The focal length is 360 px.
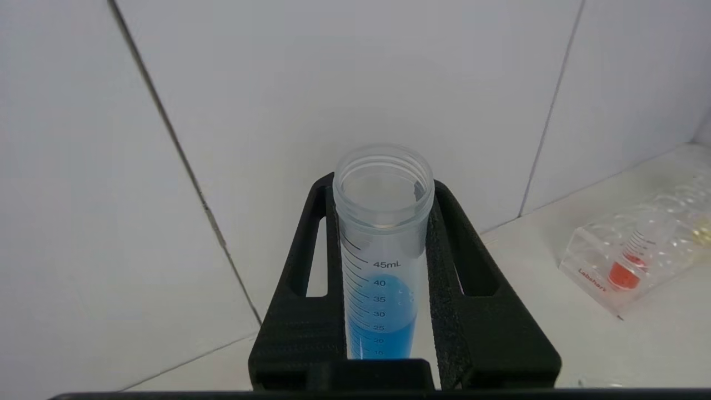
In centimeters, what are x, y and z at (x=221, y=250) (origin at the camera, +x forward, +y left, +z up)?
(34.4, 12.5, -5.1)

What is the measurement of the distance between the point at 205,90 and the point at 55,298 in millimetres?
221

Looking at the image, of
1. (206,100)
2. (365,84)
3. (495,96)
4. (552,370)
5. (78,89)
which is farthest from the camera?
(495,96)

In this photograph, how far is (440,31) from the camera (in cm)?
31.1

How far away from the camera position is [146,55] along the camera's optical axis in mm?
229

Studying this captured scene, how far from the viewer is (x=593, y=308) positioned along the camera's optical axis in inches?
16.64

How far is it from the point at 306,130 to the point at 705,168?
0.683 m

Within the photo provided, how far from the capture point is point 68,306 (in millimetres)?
307

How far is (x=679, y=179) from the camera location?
0.574 meters

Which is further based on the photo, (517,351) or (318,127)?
(318,127)

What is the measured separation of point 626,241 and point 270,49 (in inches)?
16.29

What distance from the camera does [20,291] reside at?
28.2 cm

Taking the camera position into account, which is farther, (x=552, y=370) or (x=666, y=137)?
(x=666, y=137)

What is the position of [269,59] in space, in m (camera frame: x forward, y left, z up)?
(0.263, 0.060, 0.102)

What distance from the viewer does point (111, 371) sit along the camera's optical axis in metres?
0.374

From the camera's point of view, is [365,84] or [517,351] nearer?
[517,351]

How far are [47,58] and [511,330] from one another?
0.273 meters

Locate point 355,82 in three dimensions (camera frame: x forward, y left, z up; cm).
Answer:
(30.4, -0.3, 9.8)

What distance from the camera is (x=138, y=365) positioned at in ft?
1.260

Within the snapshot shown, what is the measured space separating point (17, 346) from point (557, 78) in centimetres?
59.7

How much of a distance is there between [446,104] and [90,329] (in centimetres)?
40.4

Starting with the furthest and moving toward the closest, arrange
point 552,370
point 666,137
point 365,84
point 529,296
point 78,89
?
point 666,137 → point 529,296 → point 365,84 → point 78,89 → point 552,370

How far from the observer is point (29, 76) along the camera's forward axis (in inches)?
8.23
